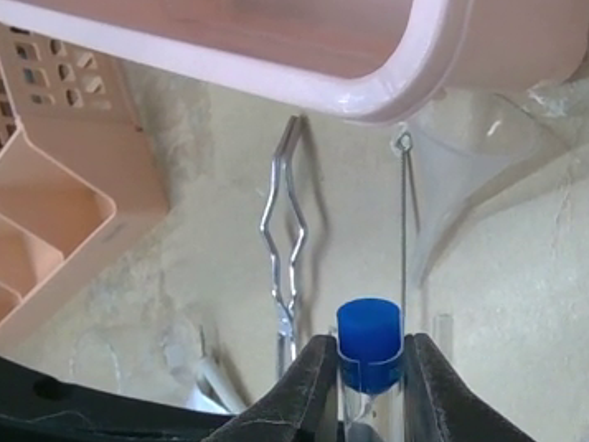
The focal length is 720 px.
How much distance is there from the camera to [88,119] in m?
0.509

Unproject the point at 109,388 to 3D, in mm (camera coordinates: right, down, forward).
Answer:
(-147, 135, 588)

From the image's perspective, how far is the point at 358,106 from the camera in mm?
204

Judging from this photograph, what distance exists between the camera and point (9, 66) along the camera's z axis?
490 mm

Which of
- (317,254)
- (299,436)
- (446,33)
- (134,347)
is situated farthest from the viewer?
(134,347)

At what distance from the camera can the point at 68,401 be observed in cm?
17.0

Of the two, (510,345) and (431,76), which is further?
(510,345)

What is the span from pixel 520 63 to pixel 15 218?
39.4 cm

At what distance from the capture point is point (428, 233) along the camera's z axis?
36.3 cm

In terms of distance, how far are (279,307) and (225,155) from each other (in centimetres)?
10.7

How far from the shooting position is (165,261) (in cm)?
52.5

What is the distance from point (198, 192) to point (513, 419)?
0.261 metres

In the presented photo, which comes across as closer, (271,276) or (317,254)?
(317,254)

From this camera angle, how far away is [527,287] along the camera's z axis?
0.324 meters

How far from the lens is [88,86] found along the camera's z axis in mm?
525

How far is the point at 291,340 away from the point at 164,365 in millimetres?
142

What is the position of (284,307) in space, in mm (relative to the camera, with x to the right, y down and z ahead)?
(-5, 52, 432)

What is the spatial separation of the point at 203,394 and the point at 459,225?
222mm

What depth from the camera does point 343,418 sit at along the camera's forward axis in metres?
0.146

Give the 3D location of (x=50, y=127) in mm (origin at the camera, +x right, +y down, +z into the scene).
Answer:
(-154, -59, 485)

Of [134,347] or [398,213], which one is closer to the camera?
[398,213]

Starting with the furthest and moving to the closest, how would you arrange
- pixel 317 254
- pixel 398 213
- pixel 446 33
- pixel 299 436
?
pixel 317 254
pixel 398 213
pixel 446 33
pixel 299 436

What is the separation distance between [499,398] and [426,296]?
0.209 feet
